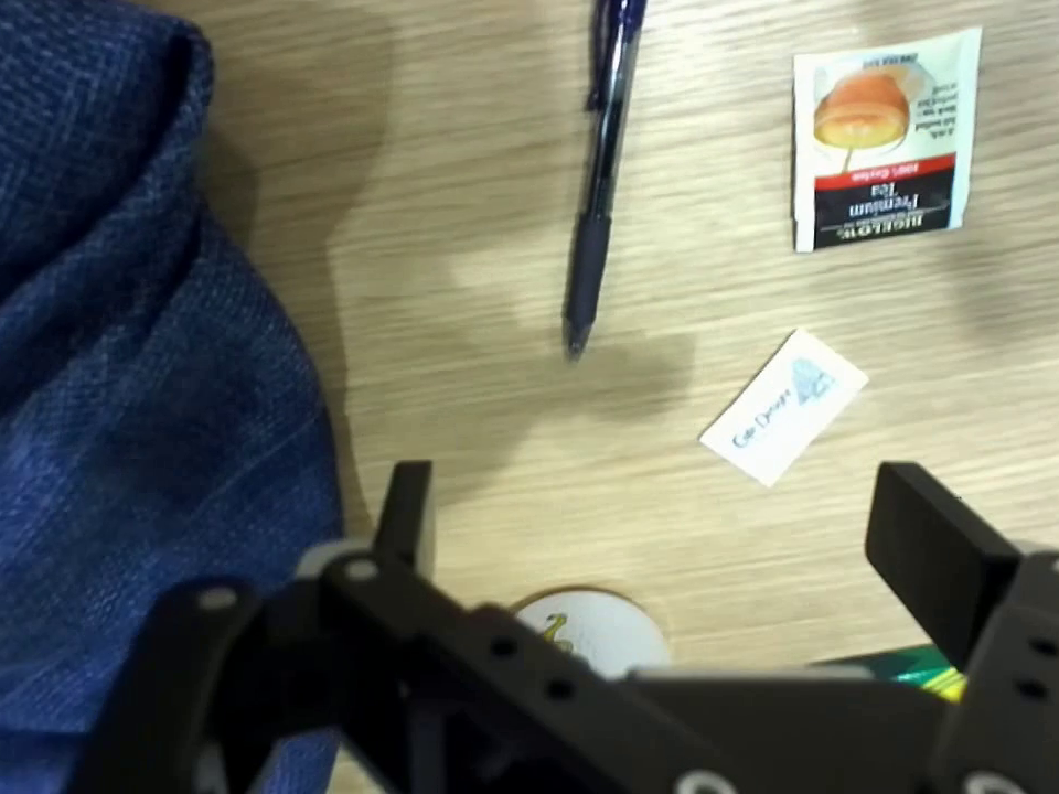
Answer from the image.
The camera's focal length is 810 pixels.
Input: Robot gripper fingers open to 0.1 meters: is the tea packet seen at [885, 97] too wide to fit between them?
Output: no
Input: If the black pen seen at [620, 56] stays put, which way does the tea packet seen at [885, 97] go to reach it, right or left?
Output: left
